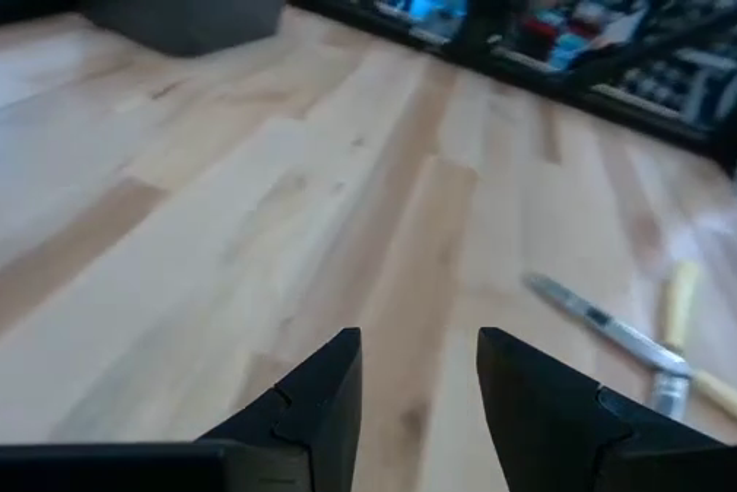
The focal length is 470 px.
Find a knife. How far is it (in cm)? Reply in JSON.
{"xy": [667, 364], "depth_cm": 28.1}
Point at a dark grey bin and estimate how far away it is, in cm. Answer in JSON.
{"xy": [187, 28], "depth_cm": 40.7}
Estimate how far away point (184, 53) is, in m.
0.420
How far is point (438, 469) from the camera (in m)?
0.194
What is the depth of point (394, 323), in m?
0.250
